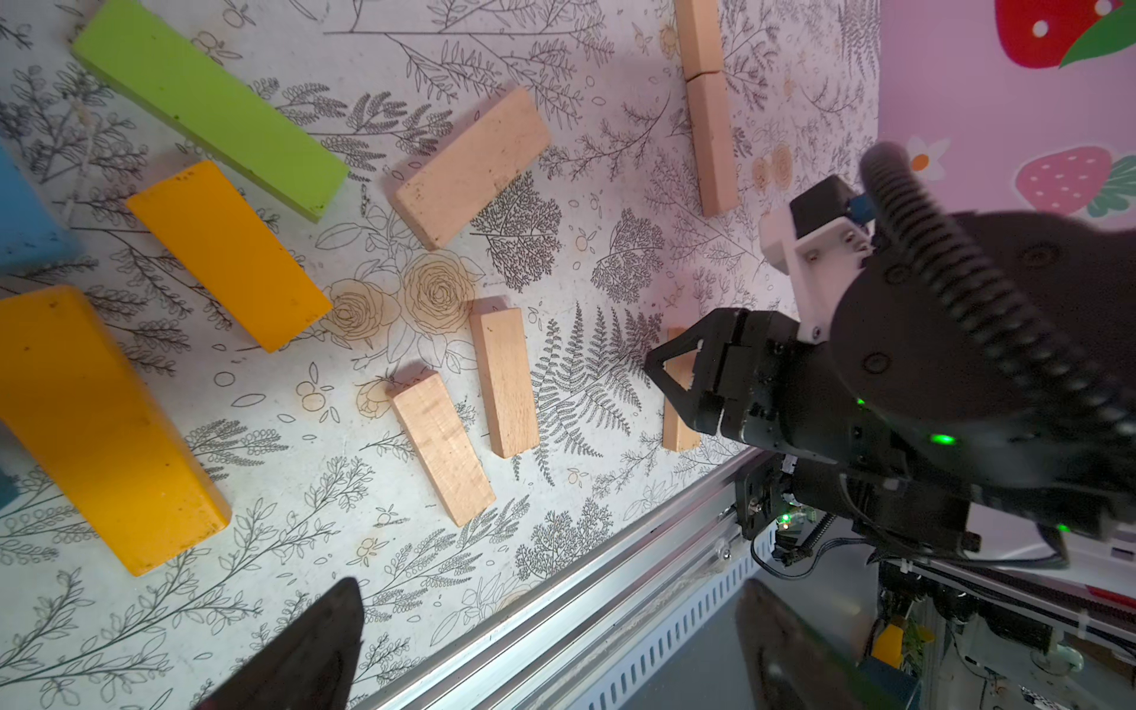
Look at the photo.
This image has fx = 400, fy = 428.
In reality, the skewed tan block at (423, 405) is 2.4 cm wide.
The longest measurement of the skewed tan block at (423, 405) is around 7.3 cm.
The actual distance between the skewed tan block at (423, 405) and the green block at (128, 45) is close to 14.9 cm.
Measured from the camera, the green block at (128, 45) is 12.7 cm away.
